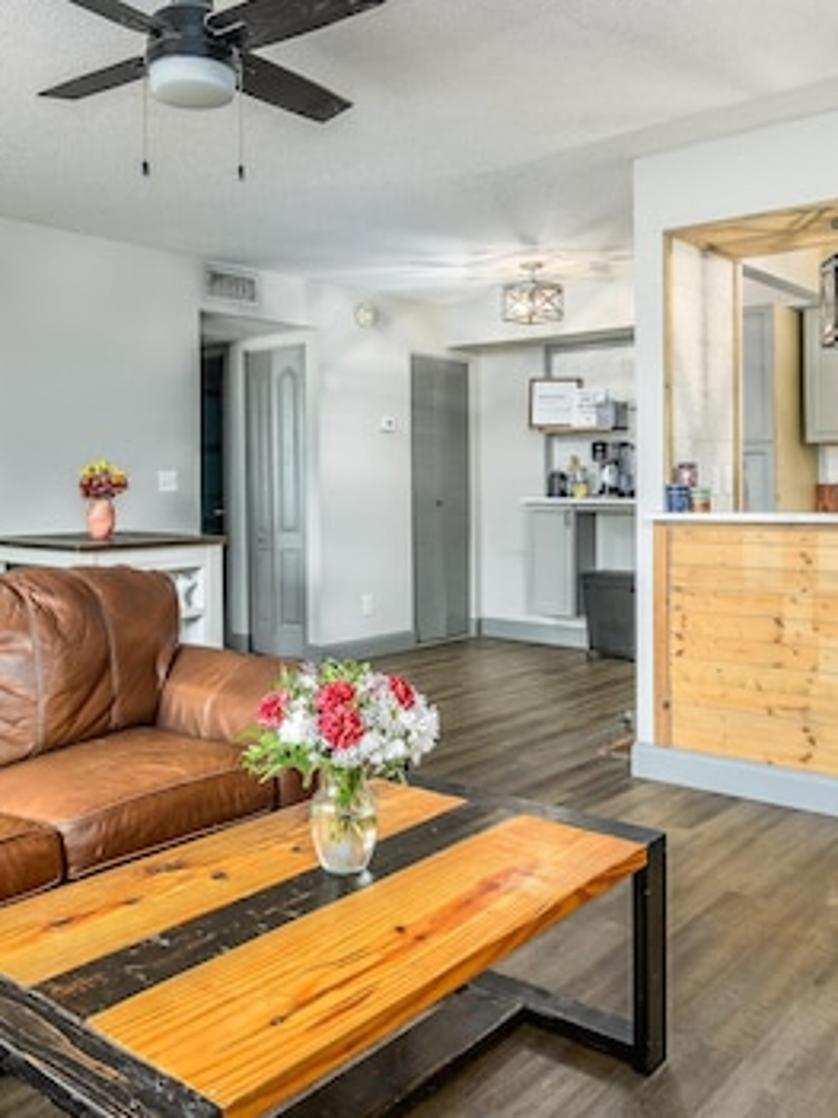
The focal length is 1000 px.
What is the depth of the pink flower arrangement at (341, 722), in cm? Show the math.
Edges: (246, 734), (440, 722)
Physical size ≈ 35.5 cm
Size in pixels = √((440 - 246)² + (734 - 722)²) = 194 px
Distance = focal length × physical size / size in pixels = 1000 × 35.5 / 194 = 183.0 cm
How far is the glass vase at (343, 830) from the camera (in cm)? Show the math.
Edges: (344, 772), (343, 877)
Physical size ≈ 19.5 cm
Size in pixels = √((344 - 343)² + (877 - 772)²) = 105 px
Distance = focal length × physical size / size in pixels = 1000 × 19.5 / 105 = 185.7 cm
